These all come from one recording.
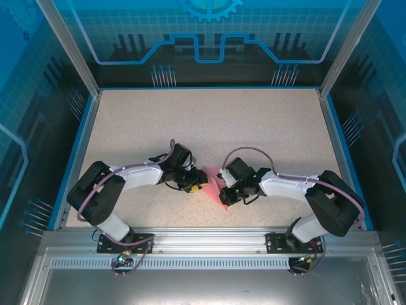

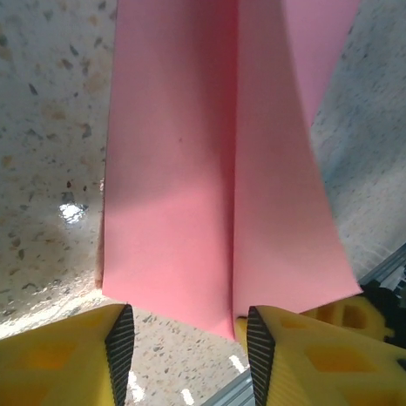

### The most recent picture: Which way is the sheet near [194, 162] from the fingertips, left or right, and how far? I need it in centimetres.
right: 0.1 centimeters

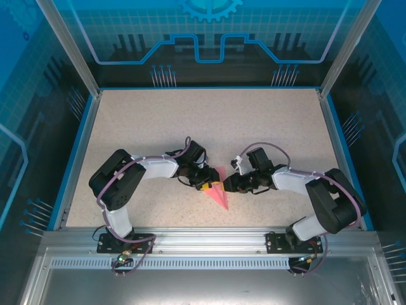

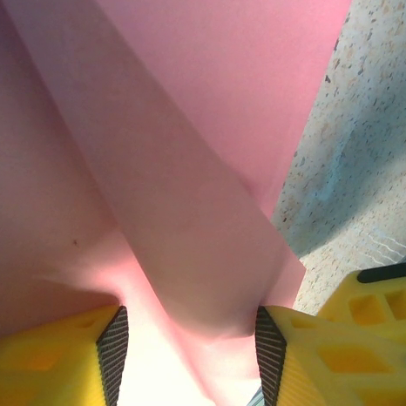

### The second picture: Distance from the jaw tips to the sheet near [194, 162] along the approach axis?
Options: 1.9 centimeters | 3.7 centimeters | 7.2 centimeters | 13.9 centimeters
3.7 centimeters

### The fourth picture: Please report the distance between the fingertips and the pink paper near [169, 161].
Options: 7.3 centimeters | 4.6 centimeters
4.6 centimeters

